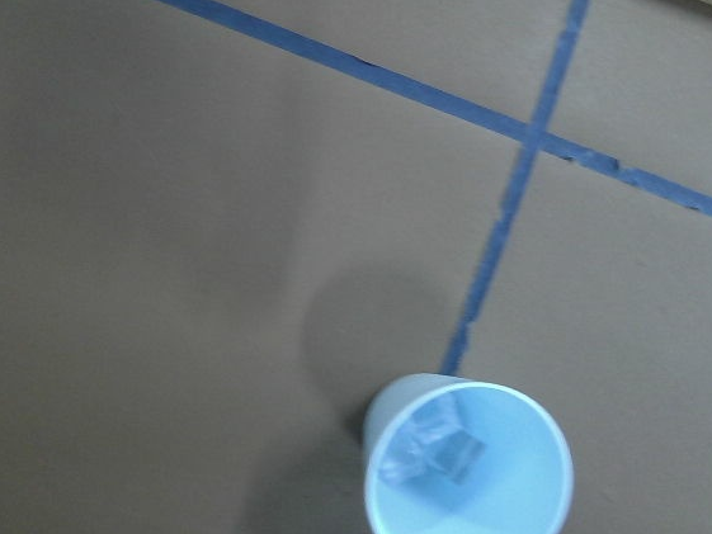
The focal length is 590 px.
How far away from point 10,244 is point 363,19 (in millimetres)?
202

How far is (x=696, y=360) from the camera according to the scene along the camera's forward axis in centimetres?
31.9

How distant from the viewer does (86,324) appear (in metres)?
0.280

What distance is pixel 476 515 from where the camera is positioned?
10.17 inches

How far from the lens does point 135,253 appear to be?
28.3cm

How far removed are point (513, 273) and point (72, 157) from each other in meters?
0.224

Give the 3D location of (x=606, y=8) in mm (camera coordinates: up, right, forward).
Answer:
(135, 130, 314)

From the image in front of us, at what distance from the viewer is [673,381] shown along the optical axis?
0.318 metres

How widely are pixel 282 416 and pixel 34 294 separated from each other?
5.19 inches

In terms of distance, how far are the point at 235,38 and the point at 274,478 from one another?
0.713 ft

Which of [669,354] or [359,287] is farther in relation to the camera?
[669,354]

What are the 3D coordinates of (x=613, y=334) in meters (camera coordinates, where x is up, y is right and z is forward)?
(-0.036, 0.136, 0.313)

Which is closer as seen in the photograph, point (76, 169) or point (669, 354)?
point (76, 169)

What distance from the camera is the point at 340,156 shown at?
296 millimetres

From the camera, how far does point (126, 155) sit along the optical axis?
0.283 m

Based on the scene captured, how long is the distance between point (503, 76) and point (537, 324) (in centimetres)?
12.8

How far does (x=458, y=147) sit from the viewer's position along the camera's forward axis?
0.995ft

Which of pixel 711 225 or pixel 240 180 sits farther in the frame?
pixel 711 225

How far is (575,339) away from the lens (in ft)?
1.020

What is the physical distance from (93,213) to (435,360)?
0.183 metres

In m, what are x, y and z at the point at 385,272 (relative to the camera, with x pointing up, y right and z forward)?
(-0.003, 0.015, 0.298)
